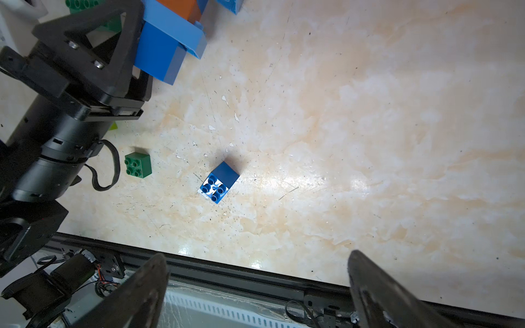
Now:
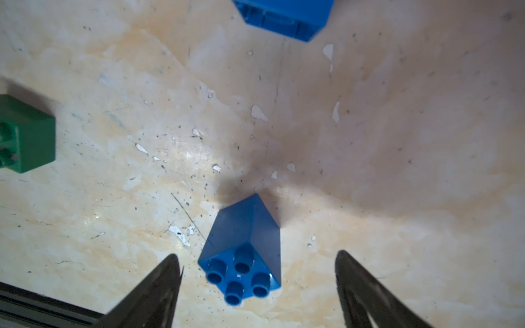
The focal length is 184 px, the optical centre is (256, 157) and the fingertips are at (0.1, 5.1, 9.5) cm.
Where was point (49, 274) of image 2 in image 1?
[157, 235]
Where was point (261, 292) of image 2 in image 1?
[220, 191]
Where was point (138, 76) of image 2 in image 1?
[171, 130]
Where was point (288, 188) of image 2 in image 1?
[234, 154]
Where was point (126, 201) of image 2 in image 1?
[178, 183]
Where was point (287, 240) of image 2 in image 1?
[244, 180]
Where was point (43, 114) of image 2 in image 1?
[146, 155]
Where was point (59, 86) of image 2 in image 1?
[149, 142]
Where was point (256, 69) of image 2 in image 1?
[204, 112]
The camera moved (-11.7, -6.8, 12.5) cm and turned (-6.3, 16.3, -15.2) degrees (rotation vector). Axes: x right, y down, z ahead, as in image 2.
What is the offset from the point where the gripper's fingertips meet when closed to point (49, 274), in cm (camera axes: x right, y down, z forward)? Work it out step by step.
In image 1: (157, 235)
Lens distortion: small
Corrected for the turn = (157, 235) rotated by (6.3, -16.3, 15.2) degrees = (61, 186)
Parallax in y = 186 - 274 = -88 px
Pixels from centre = 186 - 157 = 29 px
Depth = (focal length * move down - pixels from centre * move ahead) / parallax = (184 * (-6.8) - 29 * 12.5) / (-88) = (-1251.2 - 362.5) / (-88) = -1613.7 / (-88) = 18.3 cm
Right of the camera ~ -20.6 cm
Down from the camera ~ 10.9 cm
From the fingertips = (right, down, depth) - fingertips = (-20.6, 10.9, 18.3) - (0.1, 5.1, 9.5) = (-20.7, 5.8, 8.8) cm
Would the fingertips close on that exact spot? no
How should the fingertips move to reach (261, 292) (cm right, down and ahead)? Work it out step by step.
In image 1: (220, 191)
Lens distortion: small
Corrected for the turn = (220, 191) rotated by (6.3, -16.3, 15.2) degrees = (156, 154)
Parallax in y = 154 - 292 = -138 px
Pixels from centre = 154 - 157 = -3 px
Depth = (focal length * move down - pixels from centre * move ahead) / parallax = (184 * (-6.8) - (-3) * 12.5) / (-138) = (-1251.2 - (-37.5)) / (-138) = -1213.7 / (-138) = 8.8 cm
Right of the camera ~ 0.2 cm
Down from the camera ~ 6.0 cm
From the fingertips = (right, down, depth) - fingertips = (0.2, 6.0, 8.8) - (0.1, 5.1, 9.5) = (0.1, 0.9, -0.7) cm
Would the fingertips close on that exact spot? yes
